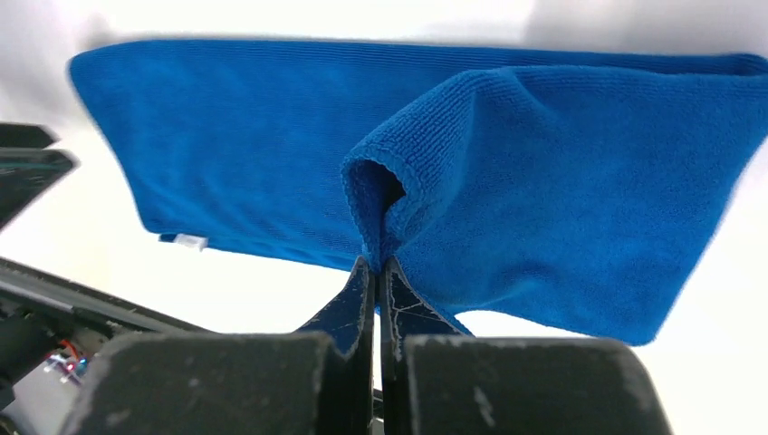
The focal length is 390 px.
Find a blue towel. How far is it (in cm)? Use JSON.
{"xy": [532, 169], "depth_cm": 19.8}
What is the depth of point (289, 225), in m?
0.280
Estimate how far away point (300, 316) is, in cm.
34.0
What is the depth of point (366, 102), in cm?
22.3
